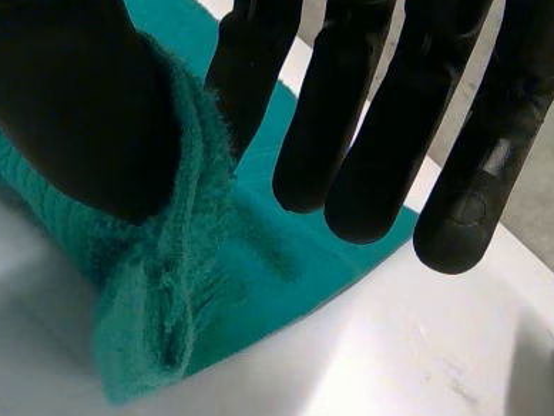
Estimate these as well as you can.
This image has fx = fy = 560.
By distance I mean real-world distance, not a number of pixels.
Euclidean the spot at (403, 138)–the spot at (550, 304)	45.6 cm.
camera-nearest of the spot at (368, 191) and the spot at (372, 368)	The spot at (368, 191).
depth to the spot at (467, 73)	60.7 cm.
